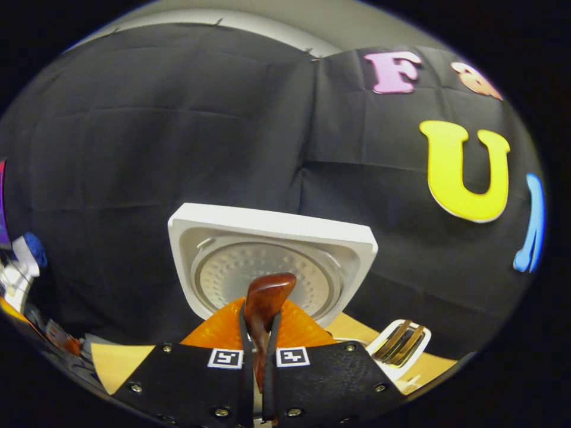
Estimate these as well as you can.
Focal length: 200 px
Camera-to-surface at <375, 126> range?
Looking through the camera, the surface at <375, 126> is about 52.0 centimetres away.

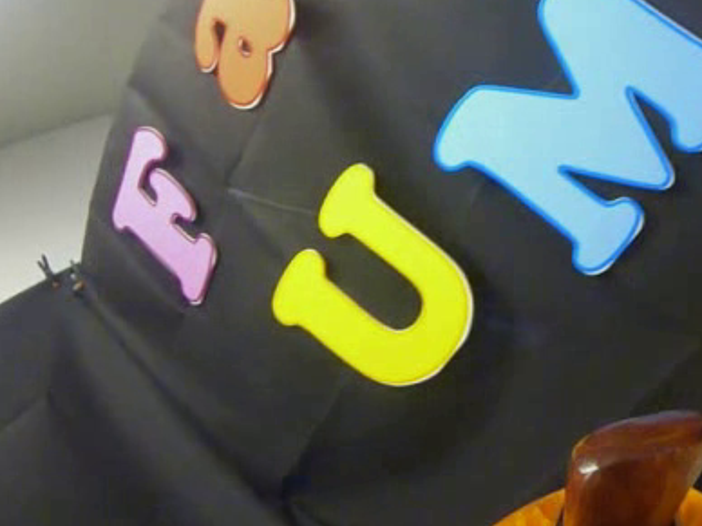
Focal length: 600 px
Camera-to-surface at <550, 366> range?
Looking through the camera, the surface at <550, 366> is about 75.3 centimetres away.

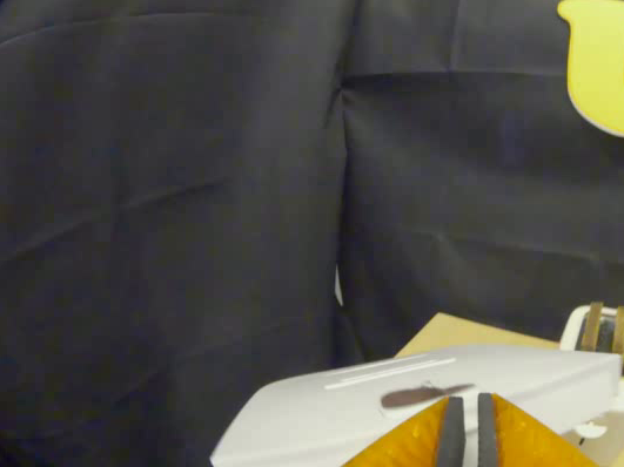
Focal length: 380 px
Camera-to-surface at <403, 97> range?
Looking through the camera, the surface at <403, 97> is about 78.4 centimetres away.

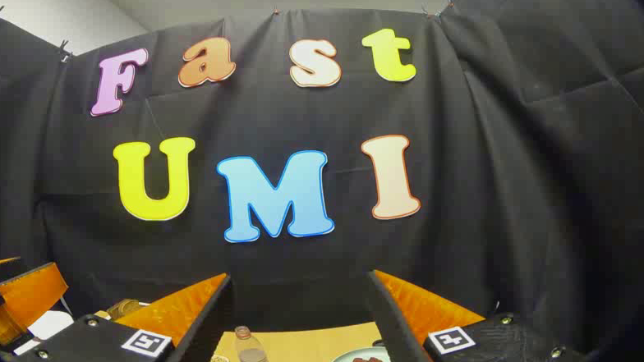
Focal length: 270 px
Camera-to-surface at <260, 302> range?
Looking through the camera, the surface at <260, 302> is about 80.2 centimetres away.

